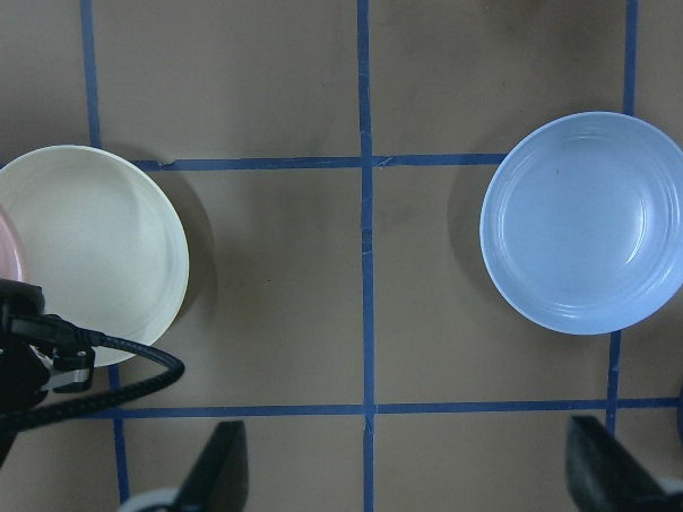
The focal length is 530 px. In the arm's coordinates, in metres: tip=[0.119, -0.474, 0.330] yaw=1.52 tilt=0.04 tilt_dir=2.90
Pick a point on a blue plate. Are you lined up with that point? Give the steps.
Blue plate: at (591, 218)
Spot straight below the gripper: (375, 274)
Error right in the picture ≈ 0.202 m
Error up in the picture ≈ 0.048 m
Picture right, in the arm's axes = (cos(yaw), sin(yaw)) = (cos(1.52), sin(1.52)) = (0.051, 0.999)
Picture up, in the arm's axes = (-sin(yaw), cos(yaw)) = (-0.999, 0.051)
Move = error right × picture right + error up × picture up = 0.202 × (0.051, 0.999) + 0.048 × (-0.999, 0.051) = (-0.038, 0.204) m
Goal = tip + move = (0.119, -0.474) + (-0.038, 0.204) = (0.081, -0.270) m
Length of the move = √((-0.038)² + 0.204²) = 0.208 m
Lined up (within 0.02 m)? 0.208 ≥ 0.02, so no
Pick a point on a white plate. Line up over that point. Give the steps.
White plate: at (98, 230)
Spot straight below the gripper: (375, 274)
Error right in the picture ≈ -0.256 m
Error up in the picture ≈ 0.050 m
Picture right, in the arm's axes = (cos(yaw), sin(yaw)) = (cos(1.52), sin(1.52)) = (0.051, 0.999)
Picture up, in the arm's axes = (-sin(yaw), cos(yaw)) = (-0.999, 0.051)
Move = error right × picture right + error up × picture up = -0.256 × (0.051, 0.999) + 0.050 × (-0.999, 0.051) = (-0.063, -0.253) m
Goal = tip + move = (0.119, -0.474) + (-0.063, -0.253) = (0.056, -0.727) m
Length of the move = √((-0.063)² + (-0.253)²) = 0.261 m
Lined up already (within 0.02 m)? 0.261 ≥ 0.02, so no
